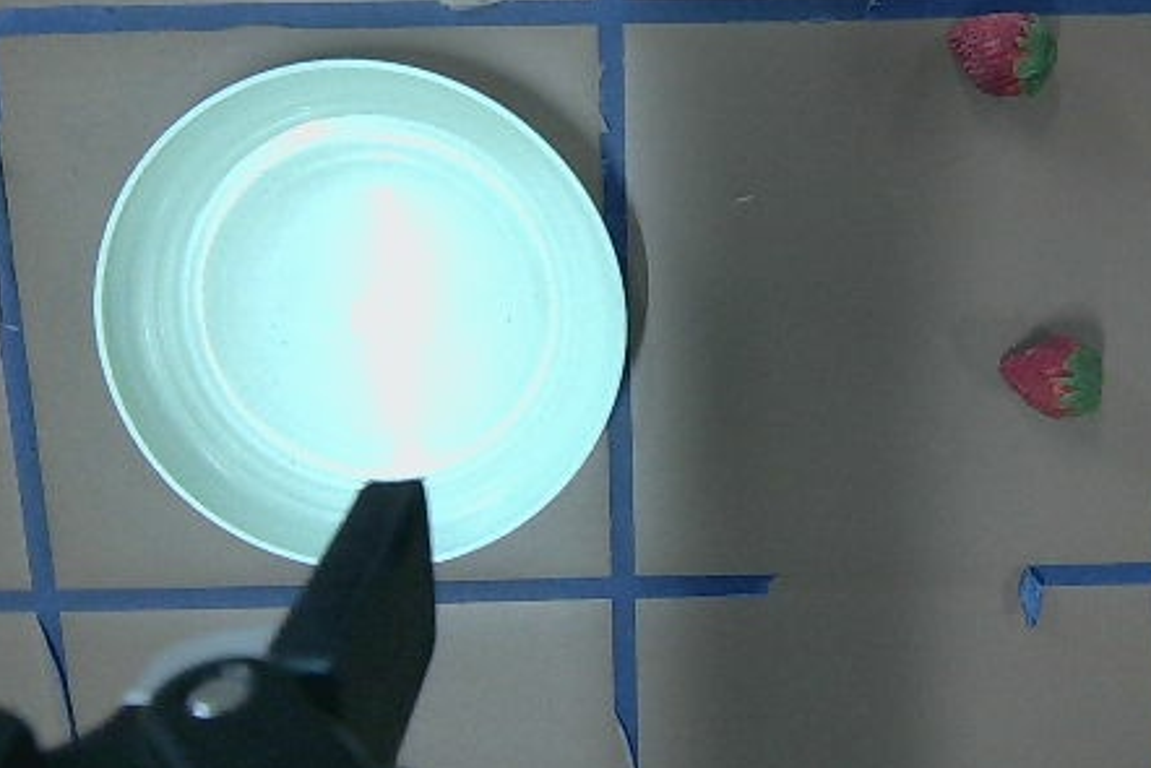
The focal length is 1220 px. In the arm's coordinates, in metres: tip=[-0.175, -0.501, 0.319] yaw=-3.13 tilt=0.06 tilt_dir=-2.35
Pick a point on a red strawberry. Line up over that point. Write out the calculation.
Red strawberry: pixel (1006, 50)
Where the gripper would land: (720, 179)
Gap right in the picture ~ 0.101 m
Gap up in the picture ~ 0.049 m
Picture right, in the arm's axes = (cos(yaw), sin(yaw)) = (cos(-3.13), sin(-3.13)) = (-1.000, -0.012)
Picture up, in the arm's axes = (-sin(yaw), cos(yaw)) = (0.012, -1.000)
Move = gap right * picture right + gap up * picture up = 0.101 * (-1.000, -0.012) + 0.049 * (0.012, -1.000) = (-0.100, -0.050) m
New position = tip + move = (-0.175, -0.501) + (-0.100, -0.050) = (-0.275, -0.551) m
Distance to move = sqrt((-0.100)**2 + (-0.050)**2) = 0.112 m
Lined up before moving (within 0.02 m)? 0.112 >= 0.02, so no
